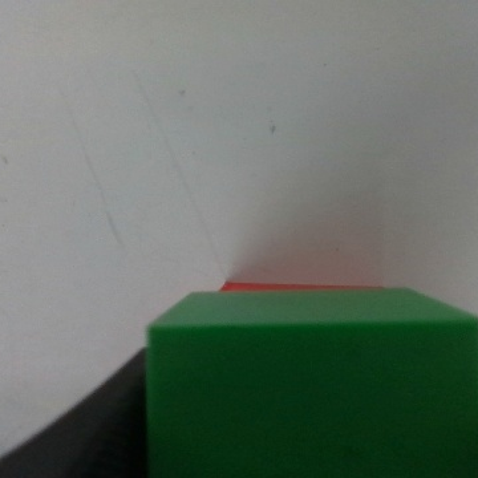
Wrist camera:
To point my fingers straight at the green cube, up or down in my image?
up
